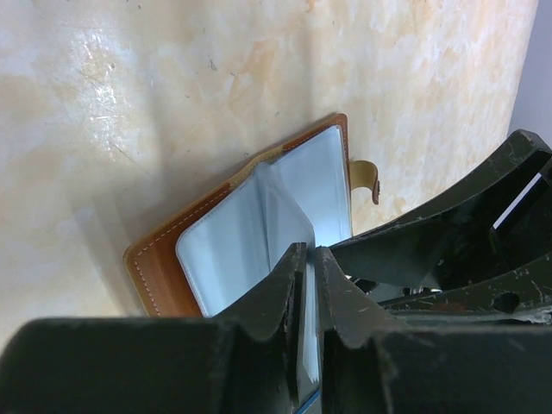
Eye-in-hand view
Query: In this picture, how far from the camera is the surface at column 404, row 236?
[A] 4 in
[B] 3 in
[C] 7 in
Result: [C]
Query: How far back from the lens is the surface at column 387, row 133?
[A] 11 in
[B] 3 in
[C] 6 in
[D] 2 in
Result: [A]
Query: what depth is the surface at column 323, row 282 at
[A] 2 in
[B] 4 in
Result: [B]
